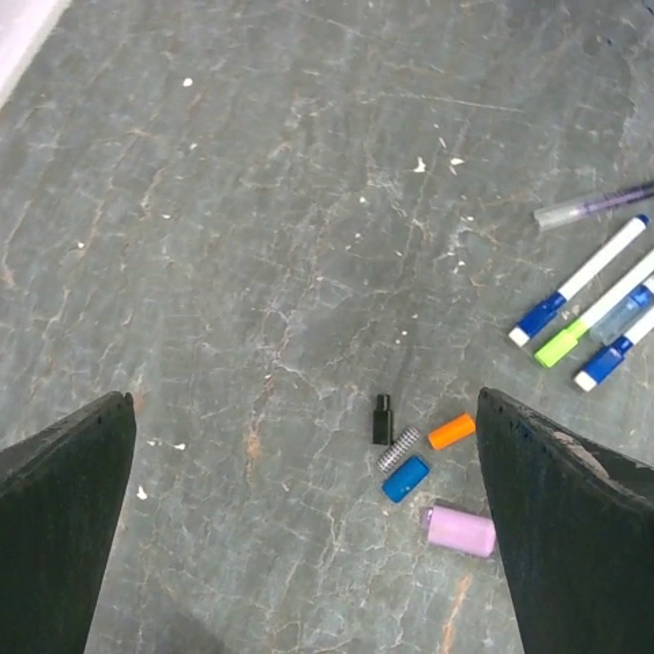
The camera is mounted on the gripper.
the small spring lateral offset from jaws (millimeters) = right: 56
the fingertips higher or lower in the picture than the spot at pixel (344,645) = higher
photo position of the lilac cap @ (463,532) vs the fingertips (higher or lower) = lower
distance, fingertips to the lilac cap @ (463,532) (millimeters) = 259
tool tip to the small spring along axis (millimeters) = 101
